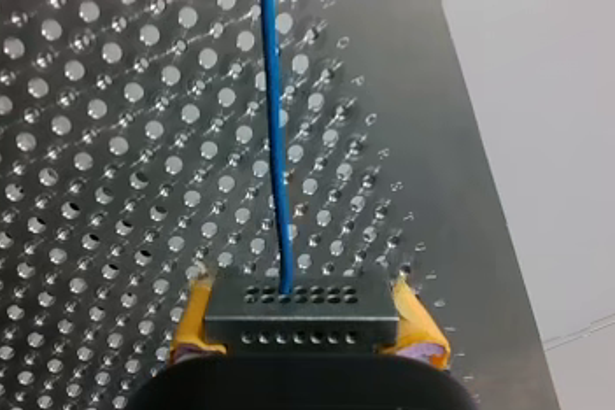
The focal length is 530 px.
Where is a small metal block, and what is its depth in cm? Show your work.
Pixel: (333, 318)
Edge pixels: (207, 312), (396, 312)
Size in the image = 396 - 207 = 189 px
True size ≈ 3.9 cm
Distance from the camera = focal length * true size / size in the image = 530 * 3.9 / 189 = 10.9 cm
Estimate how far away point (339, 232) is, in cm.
29.2
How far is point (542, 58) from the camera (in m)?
0.267
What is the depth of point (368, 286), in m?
0.115
